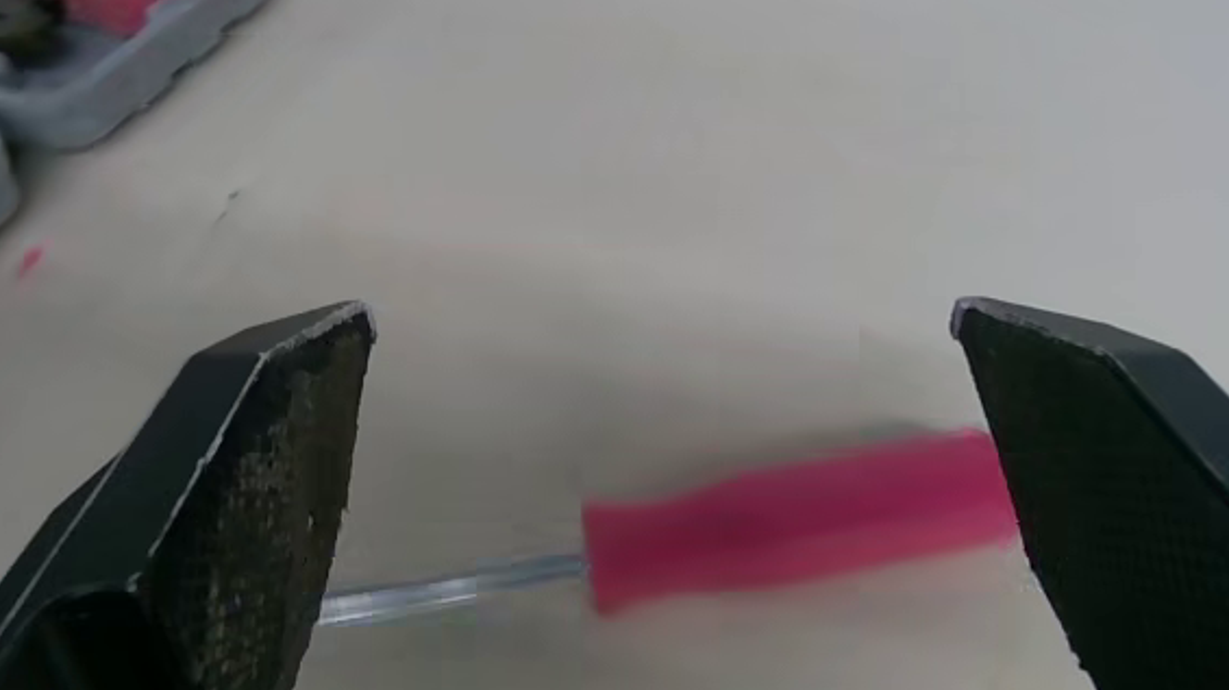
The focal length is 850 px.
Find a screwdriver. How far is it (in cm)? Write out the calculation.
Position in the image: (799, 519)
Opposite edges: (653, 499), (673, 597)
Size in the image = sqrt((673 - 653)**2 + (597 - 499)**2) = 100 px
True size ~ 1.7 cm
Depth = focal length * true size / size in the image = 850 * 1.7 / 100 = 14.4 cm
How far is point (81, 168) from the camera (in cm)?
22.0
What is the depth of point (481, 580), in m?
0.146
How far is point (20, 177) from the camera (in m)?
0.217
